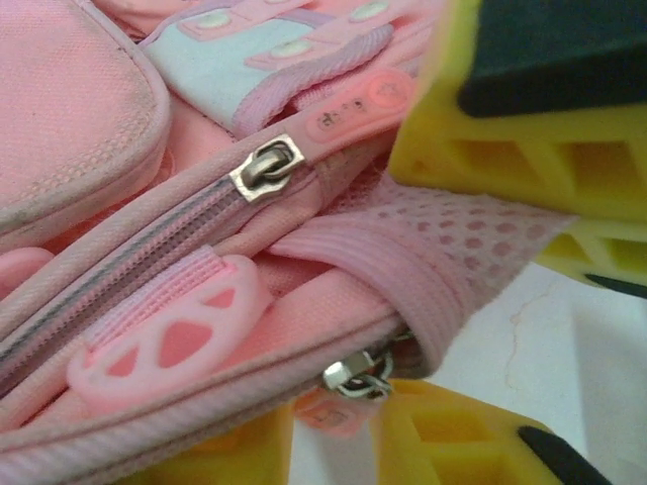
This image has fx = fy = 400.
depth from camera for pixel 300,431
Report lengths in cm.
14.9 cm
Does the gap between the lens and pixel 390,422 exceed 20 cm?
No
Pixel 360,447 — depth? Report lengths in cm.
14.7 cm
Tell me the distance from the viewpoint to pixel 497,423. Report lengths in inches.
2.6 in
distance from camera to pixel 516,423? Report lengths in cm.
6.6 cm
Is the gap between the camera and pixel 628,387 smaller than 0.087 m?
No
